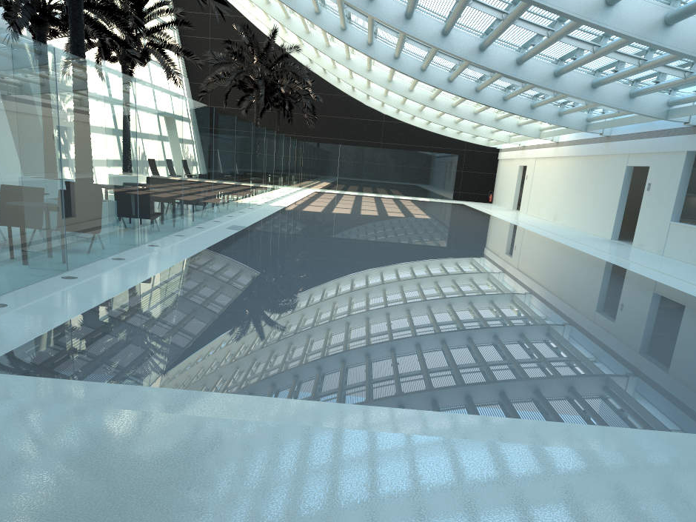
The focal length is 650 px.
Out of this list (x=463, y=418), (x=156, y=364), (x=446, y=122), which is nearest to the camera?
(x=463, y=418)

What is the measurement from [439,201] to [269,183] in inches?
589

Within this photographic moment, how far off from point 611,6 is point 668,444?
8.30 m

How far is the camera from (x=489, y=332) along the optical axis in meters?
7.36

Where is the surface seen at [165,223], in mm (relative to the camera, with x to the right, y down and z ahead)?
(-3553, -708, 12924)

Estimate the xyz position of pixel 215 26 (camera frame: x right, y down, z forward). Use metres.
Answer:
(-7.71, -13.38, 40.93)

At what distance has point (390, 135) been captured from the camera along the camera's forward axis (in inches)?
1633

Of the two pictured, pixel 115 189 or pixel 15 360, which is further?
pixel 115 189

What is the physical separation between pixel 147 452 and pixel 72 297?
430 centimetres

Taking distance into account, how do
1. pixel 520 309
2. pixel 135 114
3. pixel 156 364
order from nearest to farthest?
pixel 156 364
pixel 520 309
pixel 135 114

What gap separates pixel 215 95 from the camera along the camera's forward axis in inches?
1631

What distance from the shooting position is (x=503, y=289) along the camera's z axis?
10379 mm

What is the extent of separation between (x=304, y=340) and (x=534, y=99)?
737 inches

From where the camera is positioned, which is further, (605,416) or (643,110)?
(643,110)

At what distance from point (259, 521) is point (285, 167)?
98.0 feet

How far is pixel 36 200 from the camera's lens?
778cm

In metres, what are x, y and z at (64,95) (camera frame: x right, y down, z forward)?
(-3.50, -1.99, 8.49)

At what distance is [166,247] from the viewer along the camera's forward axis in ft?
38.1

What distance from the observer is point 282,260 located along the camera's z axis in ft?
37.6

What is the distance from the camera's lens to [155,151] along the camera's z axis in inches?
479

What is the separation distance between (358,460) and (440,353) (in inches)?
110

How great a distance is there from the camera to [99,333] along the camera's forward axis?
599cm
